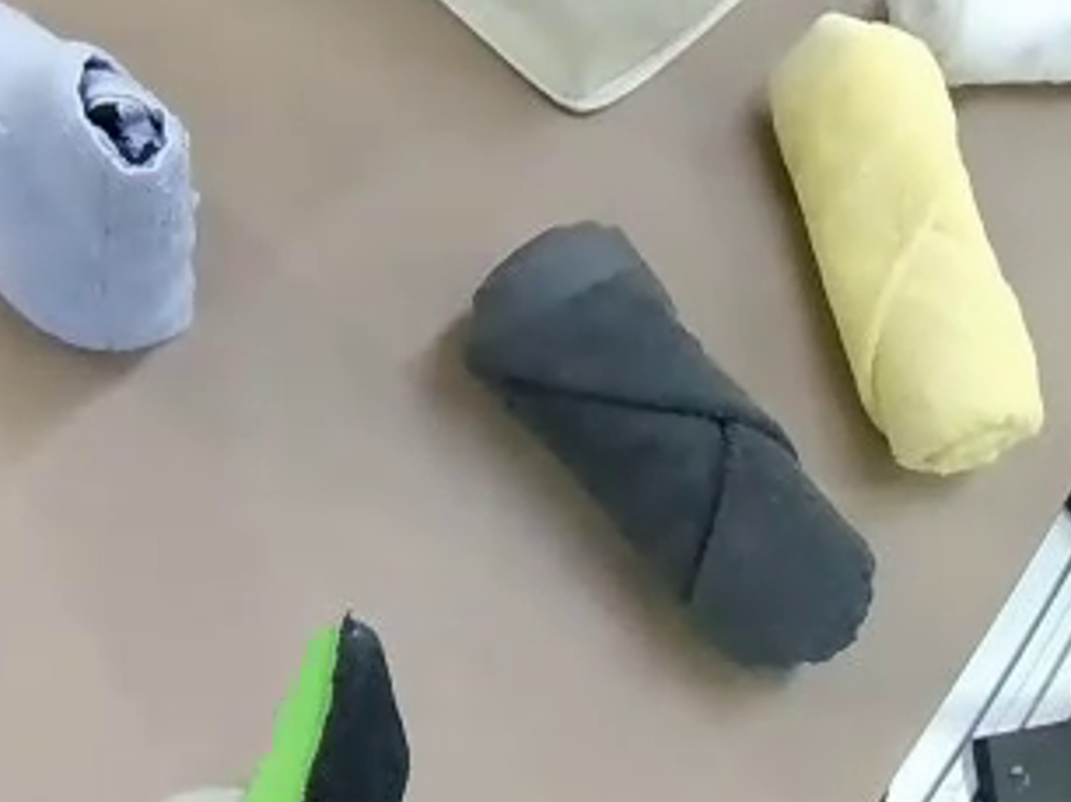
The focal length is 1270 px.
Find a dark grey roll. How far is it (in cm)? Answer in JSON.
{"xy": [659, 432], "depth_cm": 49.3}
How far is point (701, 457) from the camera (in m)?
0.49
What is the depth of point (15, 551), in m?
0.45
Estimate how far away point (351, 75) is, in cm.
59.6
